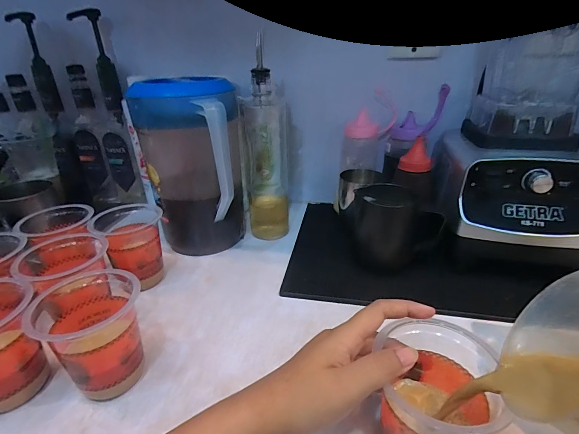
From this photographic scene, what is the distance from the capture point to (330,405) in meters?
0.208

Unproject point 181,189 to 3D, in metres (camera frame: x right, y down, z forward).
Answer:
(-0.167, -0.042, 0.500)

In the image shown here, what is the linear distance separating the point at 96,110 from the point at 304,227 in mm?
513

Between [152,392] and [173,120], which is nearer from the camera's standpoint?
[152,392]

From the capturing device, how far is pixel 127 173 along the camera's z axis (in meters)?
0.695

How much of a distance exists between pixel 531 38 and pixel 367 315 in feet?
1.760

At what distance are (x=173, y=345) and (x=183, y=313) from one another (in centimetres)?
4.8

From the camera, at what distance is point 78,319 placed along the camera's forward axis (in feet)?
1.075

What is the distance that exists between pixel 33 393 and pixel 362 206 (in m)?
0.431

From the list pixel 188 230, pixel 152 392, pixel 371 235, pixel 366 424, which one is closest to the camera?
pixel 366 424

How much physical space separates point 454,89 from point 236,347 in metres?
0.550

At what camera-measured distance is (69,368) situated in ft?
0.947

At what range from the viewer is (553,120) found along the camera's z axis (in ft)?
1.422

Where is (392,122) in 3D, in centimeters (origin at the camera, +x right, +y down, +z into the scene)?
(19.2, -17.5, 60.5)

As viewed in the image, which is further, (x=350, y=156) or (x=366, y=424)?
(x=350, y=156)

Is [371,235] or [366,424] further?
[371,235]

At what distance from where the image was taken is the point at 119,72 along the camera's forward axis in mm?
650

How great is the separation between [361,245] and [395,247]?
49 millimetres

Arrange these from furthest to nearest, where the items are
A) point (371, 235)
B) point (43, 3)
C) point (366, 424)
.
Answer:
point (43, 3) > point (371, 235) > point (366, 424)

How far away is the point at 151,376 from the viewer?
340mm

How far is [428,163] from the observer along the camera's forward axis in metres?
0.495

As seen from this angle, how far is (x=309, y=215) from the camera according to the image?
651 millimetres

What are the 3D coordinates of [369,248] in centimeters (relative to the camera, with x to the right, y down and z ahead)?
(11.6, 4.5, 46.8)
